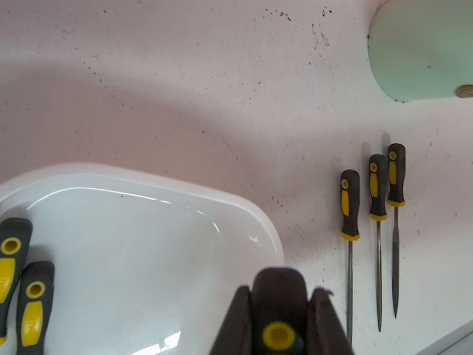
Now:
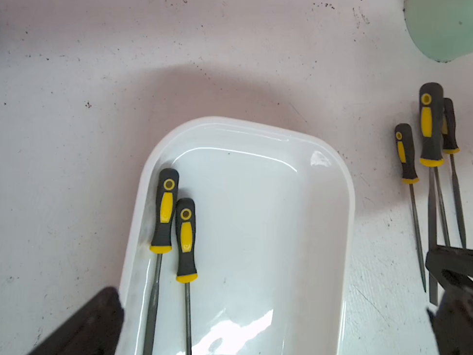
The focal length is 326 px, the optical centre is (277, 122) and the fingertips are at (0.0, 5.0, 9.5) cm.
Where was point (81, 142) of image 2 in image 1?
out of view
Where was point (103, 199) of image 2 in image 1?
out of view
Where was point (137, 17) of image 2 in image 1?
out of view
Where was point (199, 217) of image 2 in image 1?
[61, 288]
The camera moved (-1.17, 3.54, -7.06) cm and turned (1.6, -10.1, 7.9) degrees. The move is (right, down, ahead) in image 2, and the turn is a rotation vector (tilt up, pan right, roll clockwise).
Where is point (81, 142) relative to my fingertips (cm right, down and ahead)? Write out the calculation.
In image 1: out of view, so can't triangulate
Estimated depth ≈ 25.6 cm
Right of the camera ≈ -15.5 cm
Down from the camera ≈ 1.4 cm
From the fingertips = (right, down, depth) - fingertips = (-15.5, 1.4, 25.6) - (0.0, 5.0, 9.5) = (-15.5, -3.6, 16.1) cm
Between the fingers? no
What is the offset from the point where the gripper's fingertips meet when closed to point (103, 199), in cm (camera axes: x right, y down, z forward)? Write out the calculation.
In image 1: out of view, so can't triangulate
Estimated depth ≈ 25.8 cm
Right of the camera ≈ -13.8 cm
Down from the camera ≈ 5.7 cm
From the fingertips = (right, down, depth) - fingertips = (-13.8, 5.7, 25.8) - (0.0, 5.0, 9.5) = (-13.8, 0.7, 16.3) cm
Between the fingers? no
